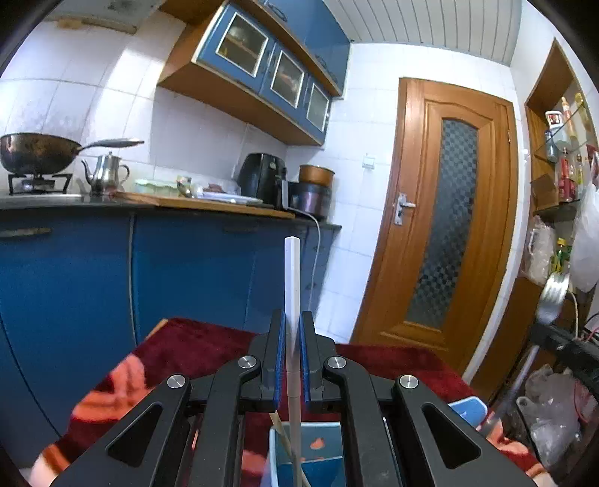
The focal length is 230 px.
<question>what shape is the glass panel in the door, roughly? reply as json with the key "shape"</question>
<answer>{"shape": "tall rectangle with a curved top"}</answer>
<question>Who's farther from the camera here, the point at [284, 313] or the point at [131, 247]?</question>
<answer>That would be the point at [131, 247].</answer>
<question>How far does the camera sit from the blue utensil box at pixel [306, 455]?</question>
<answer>Close to 123 millimeters.</answer>
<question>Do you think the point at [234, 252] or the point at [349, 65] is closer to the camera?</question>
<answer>The point at [234, 252], I think.</answer>
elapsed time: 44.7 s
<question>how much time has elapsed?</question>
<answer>44.7 s</answer>
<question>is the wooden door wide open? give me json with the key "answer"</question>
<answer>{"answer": "no"}</answer>
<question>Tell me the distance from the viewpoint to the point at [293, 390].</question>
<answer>Maybe 110 millimeters.</answer>
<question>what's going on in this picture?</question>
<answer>a gripper is holding a thin pale stick upright over a blue container in a kitchen with blue cabinets and a wooden door.</answer>
